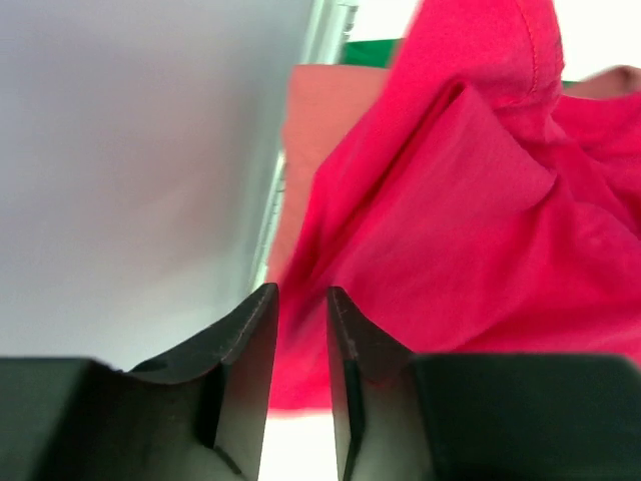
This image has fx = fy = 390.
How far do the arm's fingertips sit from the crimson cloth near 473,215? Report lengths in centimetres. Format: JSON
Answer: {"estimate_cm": 9.3}
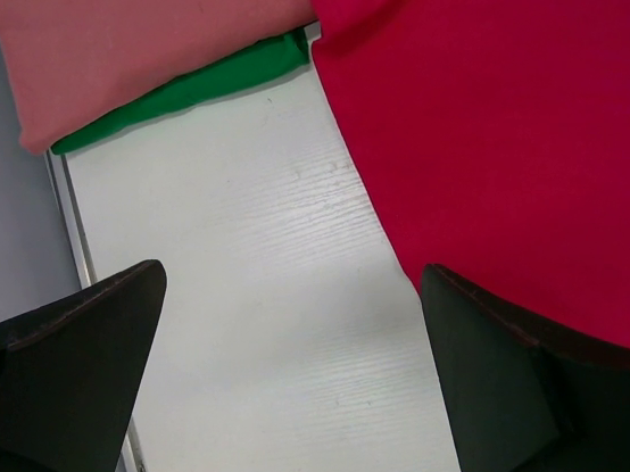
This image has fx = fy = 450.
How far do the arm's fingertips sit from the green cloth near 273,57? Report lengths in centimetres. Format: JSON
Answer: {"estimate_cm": 23.5}
